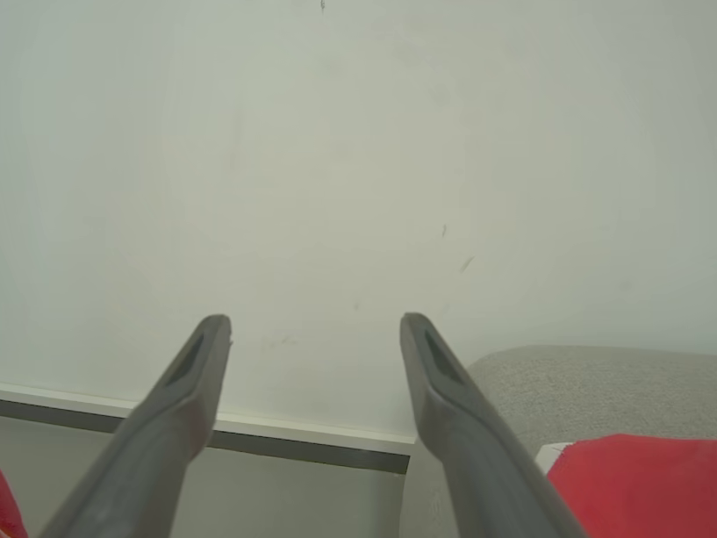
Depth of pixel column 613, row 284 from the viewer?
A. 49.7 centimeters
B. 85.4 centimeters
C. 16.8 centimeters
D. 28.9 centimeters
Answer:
A.
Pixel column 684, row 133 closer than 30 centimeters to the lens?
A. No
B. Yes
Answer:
A.
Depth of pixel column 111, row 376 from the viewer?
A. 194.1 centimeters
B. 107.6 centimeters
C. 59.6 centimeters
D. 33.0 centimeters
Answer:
C.
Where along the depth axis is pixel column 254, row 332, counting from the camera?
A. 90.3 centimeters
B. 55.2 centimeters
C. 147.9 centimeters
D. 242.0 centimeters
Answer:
B.
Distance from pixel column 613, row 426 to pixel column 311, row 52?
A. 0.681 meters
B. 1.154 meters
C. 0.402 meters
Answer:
C.
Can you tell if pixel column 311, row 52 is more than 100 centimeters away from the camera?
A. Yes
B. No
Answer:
B.
